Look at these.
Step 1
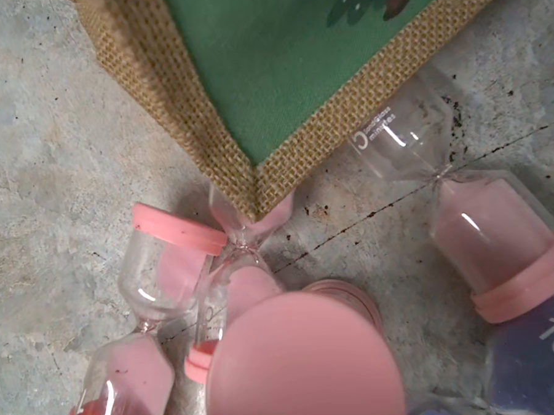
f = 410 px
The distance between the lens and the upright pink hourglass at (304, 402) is 8.9 cm.
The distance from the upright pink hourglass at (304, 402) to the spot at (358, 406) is 1.2 cm.
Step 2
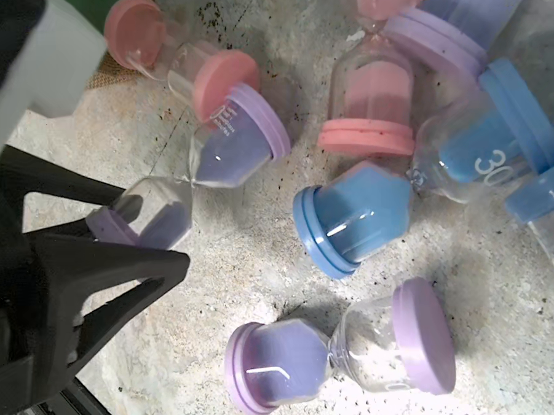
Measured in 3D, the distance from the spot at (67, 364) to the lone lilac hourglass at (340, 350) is 11.3 cm.
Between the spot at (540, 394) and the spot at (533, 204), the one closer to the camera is the spot at (533, 204).
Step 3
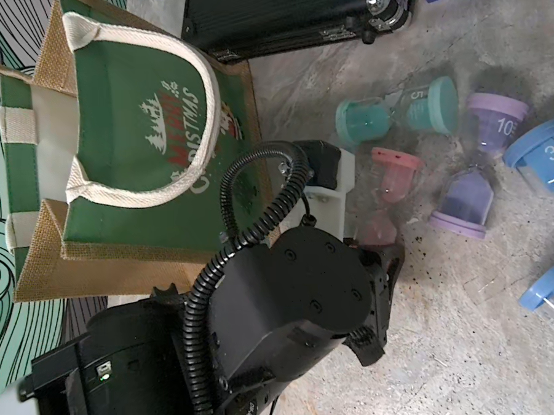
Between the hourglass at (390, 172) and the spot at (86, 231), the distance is 27.7 cm.
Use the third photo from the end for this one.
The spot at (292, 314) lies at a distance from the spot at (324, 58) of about 8.8 cm.
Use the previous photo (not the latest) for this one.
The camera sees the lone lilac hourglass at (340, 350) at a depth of 18.2 cm.
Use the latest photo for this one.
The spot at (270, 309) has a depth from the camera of 18.1 cm.
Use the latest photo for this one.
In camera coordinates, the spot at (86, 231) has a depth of 33.2 cm.
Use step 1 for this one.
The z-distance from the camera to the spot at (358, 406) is 8.8 cm.
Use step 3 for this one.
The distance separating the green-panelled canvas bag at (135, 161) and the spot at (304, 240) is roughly 21.3 cm.
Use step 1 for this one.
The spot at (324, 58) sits 14.5 cm from the camera.
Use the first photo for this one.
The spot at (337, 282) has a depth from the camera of 18.7 cm.
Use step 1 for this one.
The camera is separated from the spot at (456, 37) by 19.9 cm.
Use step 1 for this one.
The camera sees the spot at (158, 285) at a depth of 17.9 cm.
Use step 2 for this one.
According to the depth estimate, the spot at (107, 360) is 32.0 cm from the camera.
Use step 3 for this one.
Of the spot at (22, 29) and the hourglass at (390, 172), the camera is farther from the spot at (22, 29).
